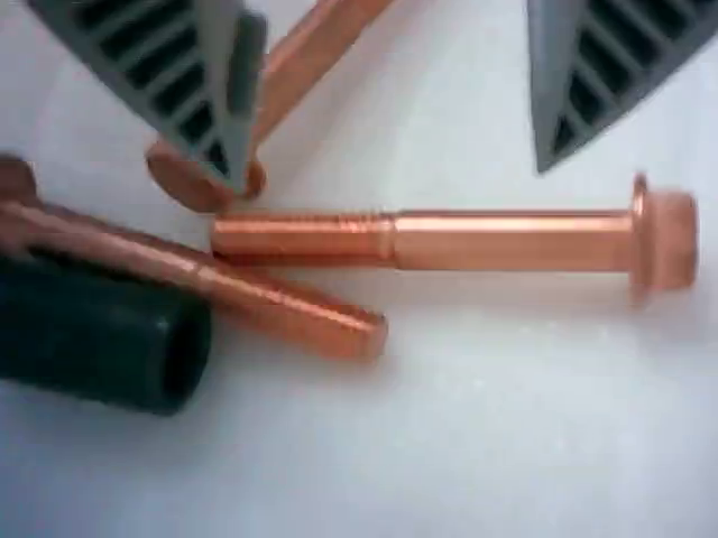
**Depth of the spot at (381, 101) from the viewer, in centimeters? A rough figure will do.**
16 centimeters

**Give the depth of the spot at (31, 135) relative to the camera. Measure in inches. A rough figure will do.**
6 inches

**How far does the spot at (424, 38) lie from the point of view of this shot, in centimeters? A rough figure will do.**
16 centimeters

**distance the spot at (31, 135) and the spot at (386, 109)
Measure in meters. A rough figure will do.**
0.11 meters

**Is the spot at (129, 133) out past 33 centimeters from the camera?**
nope

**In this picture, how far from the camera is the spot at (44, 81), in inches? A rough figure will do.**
6 inches

